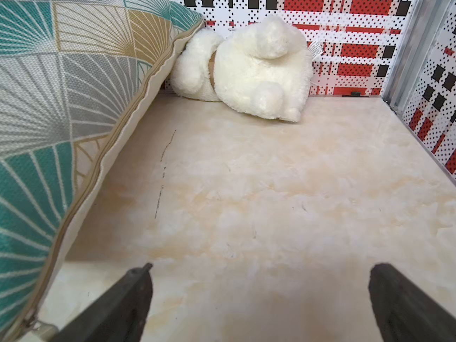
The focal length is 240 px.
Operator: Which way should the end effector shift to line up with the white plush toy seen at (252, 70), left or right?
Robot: left
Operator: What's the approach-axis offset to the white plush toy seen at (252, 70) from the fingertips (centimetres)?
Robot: 28.4 cm
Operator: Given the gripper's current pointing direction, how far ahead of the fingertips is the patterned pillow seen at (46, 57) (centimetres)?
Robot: 11.9 cm
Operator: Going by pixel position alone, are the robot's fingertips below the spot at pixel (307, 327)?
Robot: no
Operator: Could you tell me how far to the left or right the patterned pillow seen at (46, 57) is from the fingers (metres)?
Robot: 0.160 m to the left
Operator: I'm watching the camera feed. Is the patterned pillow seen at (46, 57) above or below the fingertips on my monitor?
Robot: above
